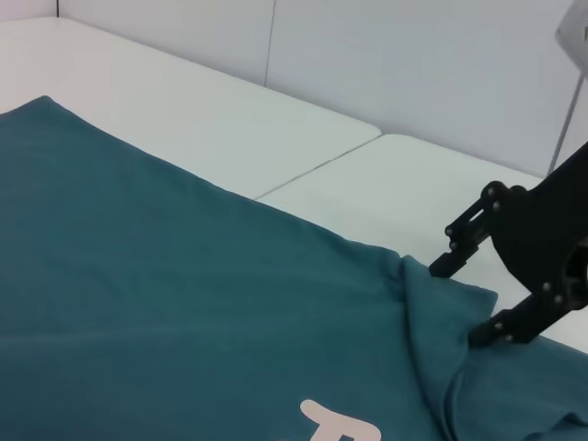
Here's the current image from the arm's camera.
how much behind the surface at column 328, row 359 is the surface at column 410, row 166
(in cm) Digits only.

32.3

I want to know how far the surface at column 481, row 27 is from the camera. (in cm) Digits only.

75.3

Which is nearer to the camera, would you say: the surface at column 455, row 362 or the surface at column 52, row 411?

surface at column 52, row 411

What is the true 3D distance from the surface at column 328, row 359 to the surface at column 410, row 166? (in cm) Digits only.

36.9

